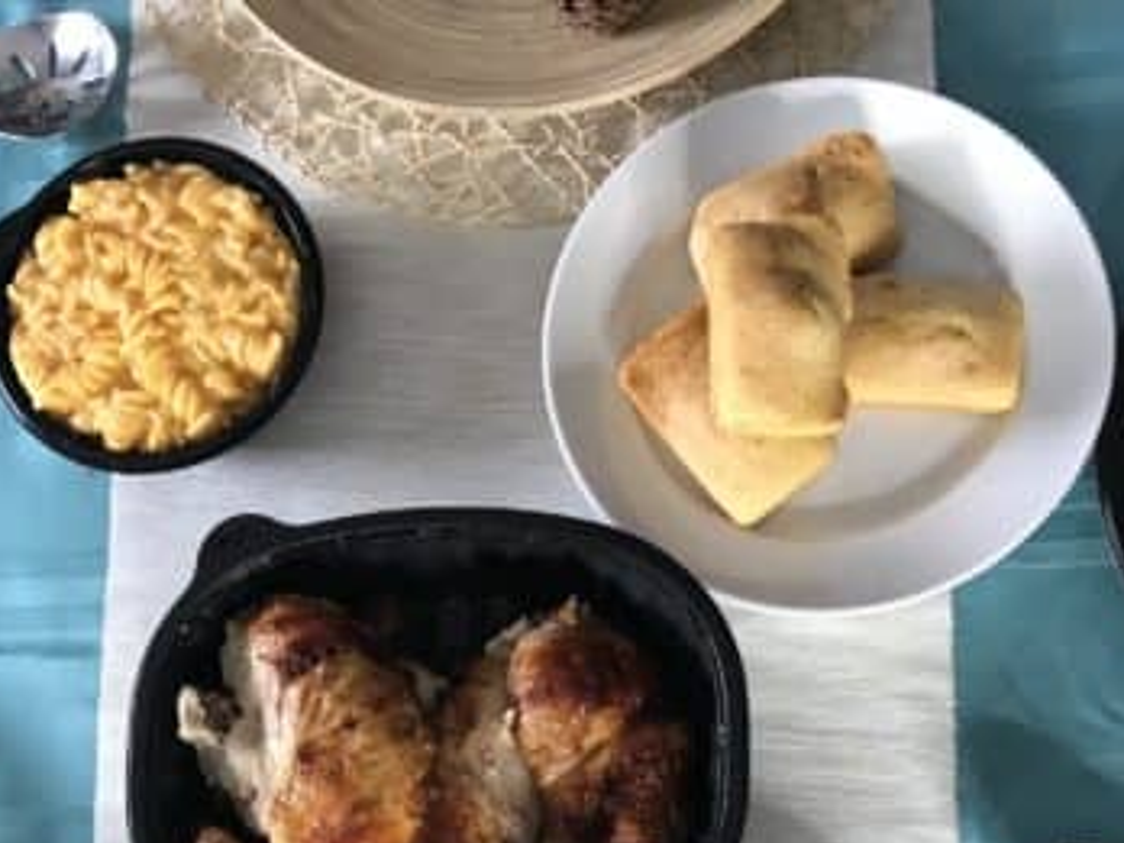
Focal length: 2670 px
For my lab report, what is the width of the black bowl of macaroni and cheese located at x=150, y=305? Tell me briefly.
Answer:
14.9 centimetres wide.
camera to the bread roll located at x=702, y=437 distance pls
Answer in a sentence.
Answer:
That's 109.0 centimetres.
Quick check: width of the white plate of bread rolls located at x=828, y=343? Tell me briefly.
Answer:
23.6 centimetres wide.
